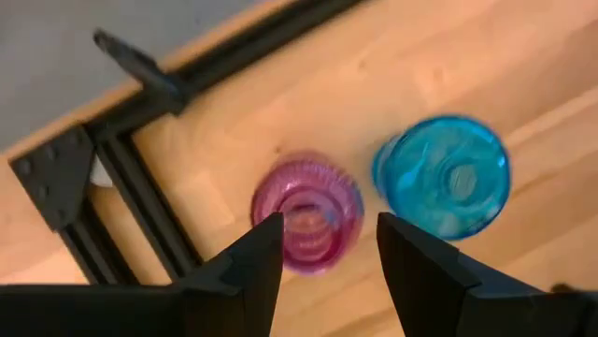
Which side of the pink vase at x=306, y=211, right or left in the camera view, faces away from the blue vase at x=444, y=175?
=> Left
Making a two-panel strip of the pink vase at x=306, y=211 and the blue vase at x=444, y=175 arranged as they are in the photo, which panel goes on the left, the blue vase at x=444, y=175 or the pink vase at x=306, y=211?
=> The pink vase
